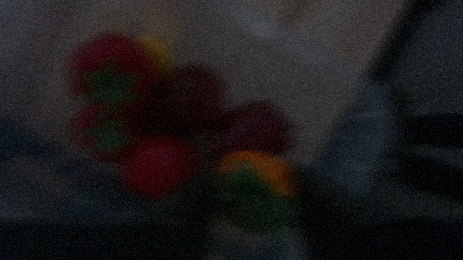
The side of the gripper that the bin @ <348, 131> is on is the right.
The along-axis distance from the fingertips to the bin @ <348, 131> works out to 207 mm.
